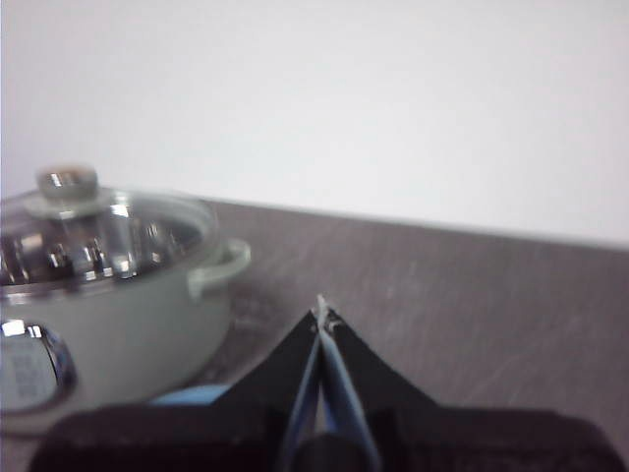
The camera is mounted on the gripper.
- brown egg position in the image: not found
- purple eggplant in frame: false
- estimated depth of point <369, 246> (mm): 704
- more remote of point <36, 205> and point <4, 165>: point <4, 165>
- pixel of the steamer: <108, 294>
